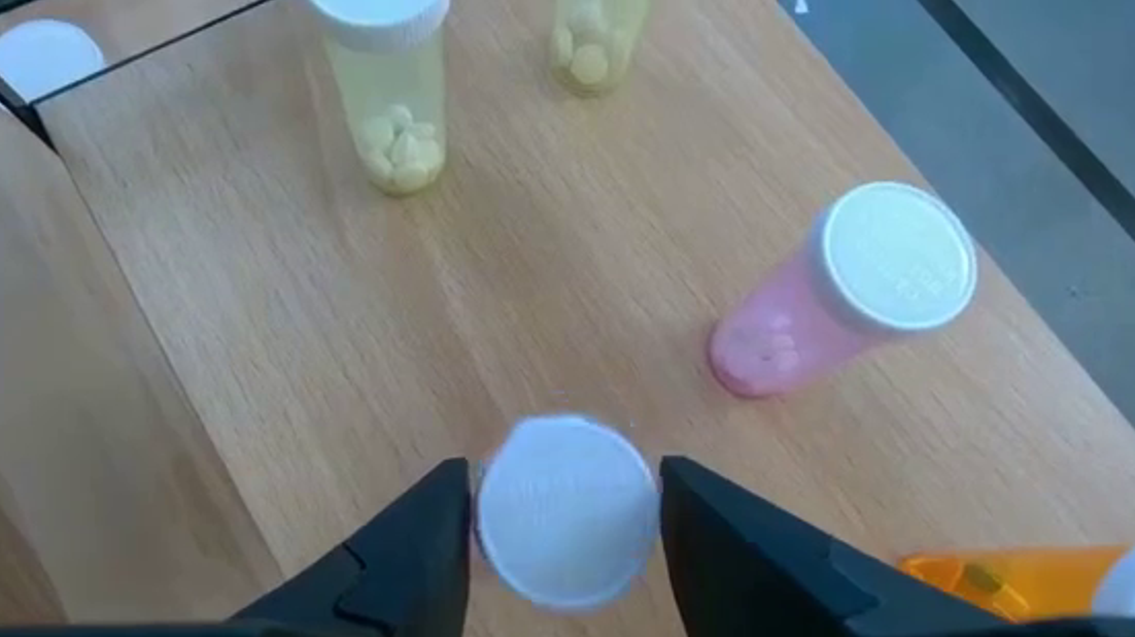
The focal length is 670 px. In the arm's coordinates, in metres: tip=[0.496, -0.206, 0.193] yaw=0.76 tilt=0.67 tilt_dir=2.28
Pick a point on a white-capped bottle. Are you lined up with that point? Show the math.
White-capped bottle: at (559, 510)
Spot straight below the gripper: (578, 485)
Error right in the picture ≈ -0.005 m
Error up in the picture ≈ -0.005 m
Picture right, in the arm's axes = (cos(yaw), sin(yaw)) = (cos(0.76), sin(0.76)) = (0.725, 0.689)
Picture up, in the arm's axes = (-sin(yaw), cos(yaw)) = (-0.689, 0.725)
Move = error right × picture right + error up × picture up = -0.005 × (0.725, 0.689) + (-0.005) × (-0.689, 0.725) = (0.000, -0.007) m
Target = tip + move = (0.496, -0.206) + (0.000, -0.007) = (0.496, -0.213) m
Length of the move = √(0.000² + (-0.007)²) = 0.007 m
Lined up (within 0.02 m)? 0.007 < 0.02, so yes
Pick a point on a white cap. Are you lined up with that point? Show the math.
White cap: at (559, 462)
Spot straight below the gripper: (578, 485)
Error right in the picture ≈ -0.004 m
Error up in the picture ≈ 0.001 m
Picture right, in the arm's axes = (cos(yaw), sin(yaw)) = (cos(0.76), sin(0.76)) = (0.725, 0.689)
Picture up, in the arm's axes = (-sin(yaw), cos(yaw)) = (-0.689, 0.725)
Move = error right × picture right + error up × picture up = -0.004 × (0.725, 0.689) + 0.001 × (-0.689, 0.725) = (-0.004, -0.002) m
Target = tip + move = (0.496, -0.206) + (-0.004, -0.002) = (0.492, -0.208) m
Length of the move = √((-0.004)² + (-0.002)²) = 0.004 m
Lined up (within 0.02 m)? 0.004 < 0.02, so yes
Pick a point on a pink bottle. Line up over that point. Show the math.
Pink bottle: at (845, 287)
Spot straight below the gripper: (578, 485)
Error right in the picture ≈ 0.042 m
Error up in the picture ≈ 0.029 m
Picture right, in the arm's axes = (cos(yaw), sin(yaw)) = (cos(0.76), sin(0.76)) = (0.725, 0.689)
Picture up, in the arm's axes = (-sin(yaw), cos(yaw)) = (-0.689, 0.725)
Move = error right × picture right + error up × picture up = 0.042 × (0.725, 0.689) + 0.029 × (-0.689, 0.725) = (0.010, 0.050) m
Target = tip + move = (0.496, -0.206) + (0.010, 0.050) = (0.506, -0.156) m
Length of the move = √(0.010² + 0.050²) = 0.051 m
Lined up before the move (within 0.02 m)? 0.051 ≥ 0.02, so no
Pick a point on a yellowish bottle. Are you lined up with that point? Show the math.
Yellowish bottle: at (388, 91)
Spot straight below the gripper: (578, 485)
Error right in the picture ≈ -0.036 m
Error up in the picture ≈ 0.081 m
Picture right, in the arm's axes = (cos(yaw), sin(yaw)) = (cos(0.76), sin(0.76)) = (0.725, 0.689)
Picture up, in the arm's axes = (-sin(yaw), cos(yaw)) = (-0.689, 0.725)
Move = error right × picture right + error up × picture up = -0.036 × (0.725, 0.689) + 0.081 × (-0.689, 0.725) = (-0.082, 0.034) m
Target = tip + move = (0.496, -0.206) + (-0.082, 0.034) = (0.414, -0.172) m
Length of the move = √((-0.082)² + 0.034²) = 0.089 m
Lined up (within 0.02 m)? 0.089 ≥ 0.02, so no
